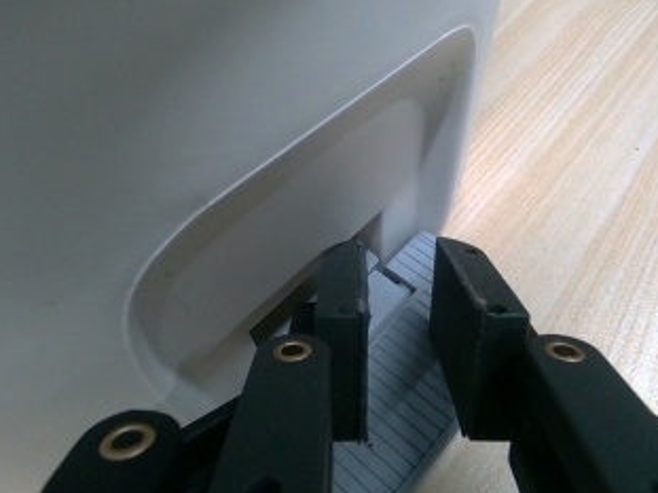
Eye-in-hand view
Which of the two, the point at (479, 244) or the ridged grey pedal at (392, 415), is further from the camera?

Of the point at (479, 244) and the ridged grey pedal at (392, 415), the one farther from the camera is the point at (479, 244).

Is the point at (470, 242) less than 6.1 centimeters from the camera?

No.

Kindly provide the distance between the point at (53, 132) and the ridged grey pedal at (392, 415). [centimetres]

From the point at (53, 132) to the ridged grey pedal at (392, 415) it is 7.5 centimeters.

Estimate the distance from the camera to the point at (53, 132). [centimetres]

The scene depth at the point at (53, 132) is 4.0 centimeters.

